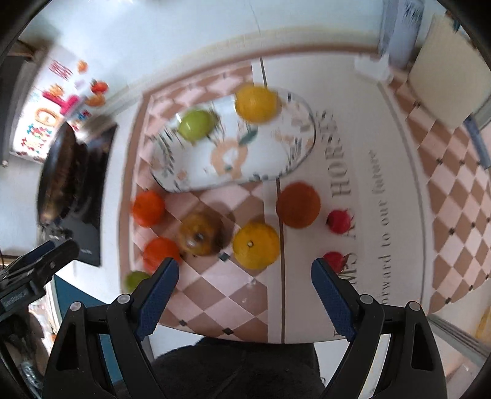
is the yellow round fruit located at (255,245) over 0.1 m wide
Nope

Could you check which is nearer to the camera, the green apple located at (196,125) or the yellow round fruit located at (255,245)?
The yellow round fruit is in front.

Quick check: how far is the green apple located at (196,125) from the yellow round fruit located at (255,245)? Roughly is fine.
roughly 20 cm

